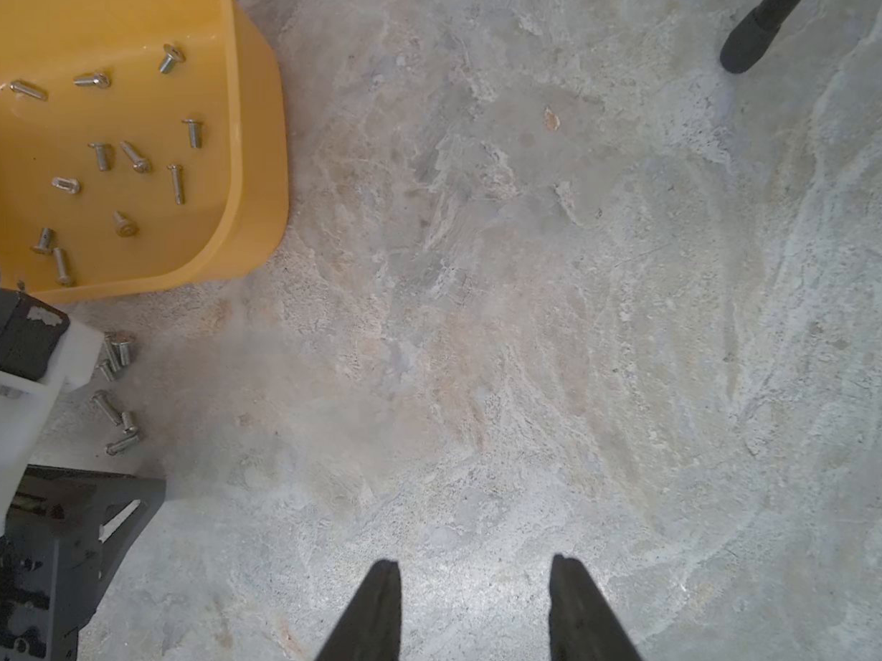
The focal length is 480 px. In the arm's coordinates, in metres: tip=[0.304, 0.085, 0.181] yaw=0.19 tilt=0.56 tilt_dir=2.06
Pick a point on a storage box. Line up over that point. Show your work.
Storage box: pixel (254, 162)
Where the gripper would land: (534, 428)
Offset right in the image ≈ -0.132 m
Offset up in the image ≈ 0.123 m
Image right, in the arm's axes = (cos(yaw), sin(yaw)) = (cos(0.19), sin(0.19)) = (0.982, 0.189)
Image up, in the arm's axes = (-sin(yaw), cos(yaw)) = (-0.189, 0.982)
Move = offset right × image right + offset up × image up = -0.132 × (0.982, 0.189) + 0.123 × (-0.189, 0.982) = (-0.153, 0.096) m
Goal = tip + move = (0.304, 0.085) + (-0.153, 0.096) = (0.151, 0.181) m
Distance to move = √((-0.153)² + 0.096²) = 0.181 m
Lined up before moving (within 0.02 m)? 0.181 ≥ 0.02, so no
